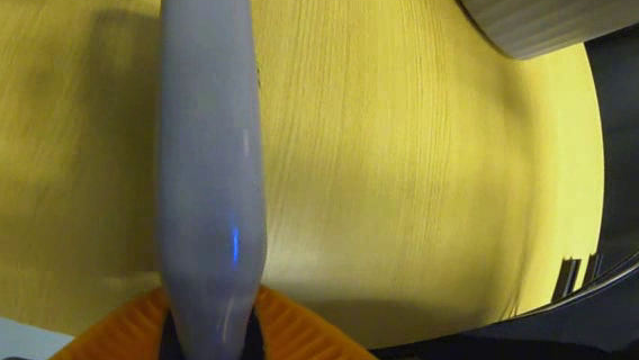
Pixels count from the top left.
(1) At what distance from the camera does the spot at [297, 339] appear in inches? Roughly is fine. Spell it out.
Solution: four inches
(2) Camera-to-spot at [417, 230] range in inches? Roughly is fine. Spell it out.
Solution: eleven inches
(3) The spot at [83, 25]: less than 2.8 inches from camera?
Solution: no
